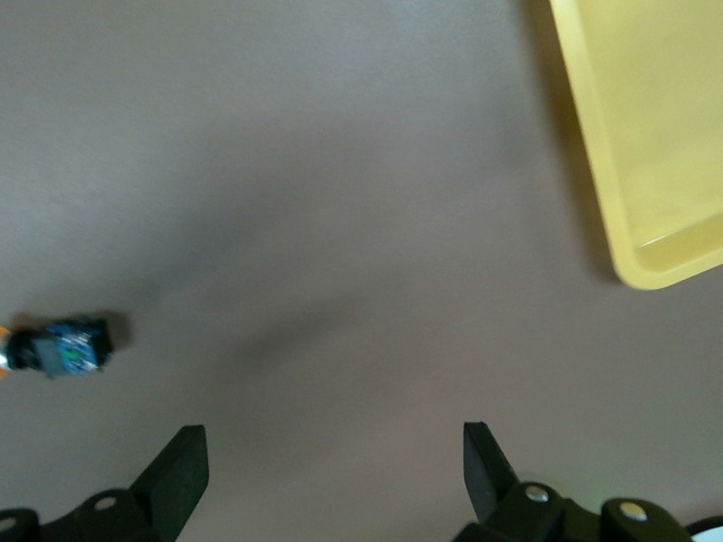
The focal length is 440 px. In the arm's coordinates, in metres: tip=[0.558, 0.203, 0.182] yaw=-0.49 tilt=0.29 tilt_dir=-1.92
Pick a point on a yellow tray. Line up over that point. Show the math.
Yellow tray: at (644, 59)
Where the gripper would land: (336, 255)
Gap right in the image ≈ 0.215 m
Gap up in the image ≈ 0.135 m
Image right, in the arm's axes = (cos(yaw), sin(yaw)) = (cos(-0.49), sin(-0.49)) = (0.882, -0.471)
Image up, in the arm's axes = (-sin(yaw), cos(yaw)) = (0.471, 0.882)
Move = gap right · image right + gap up · image up = 0.215 · (0.882, -0.471) + 0.135 · (0.471, 0.882) = (0.253, 0.018) m
Target = tip + move = (0.558, 0.203) + (0.253, 0.018) = (0.811, 0.221) m
Length of the move = √(0.253² + 0.018²) = 0.254 m
Already lined up (within 0.02 m)? 0.254 ≥ 0.02, so no
